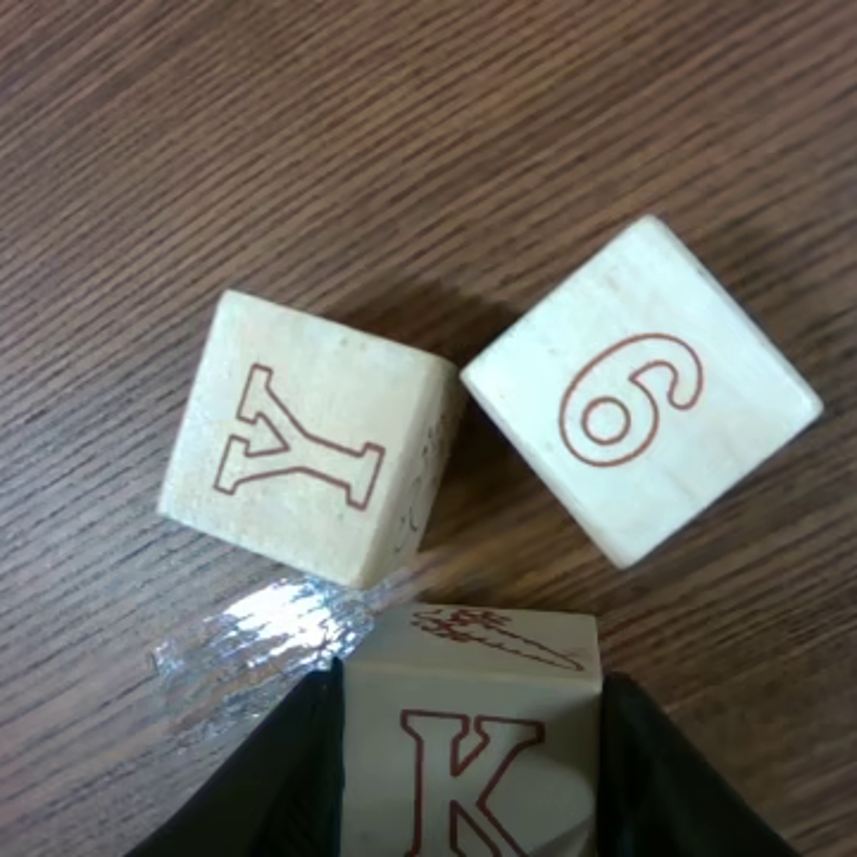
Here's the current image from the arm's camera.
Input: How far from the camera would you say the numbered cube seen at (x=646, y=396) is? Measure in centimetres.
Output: 8.7 cm.
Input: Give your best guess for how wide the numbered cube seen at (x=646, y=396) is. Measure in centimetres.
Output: 2.9 cm.
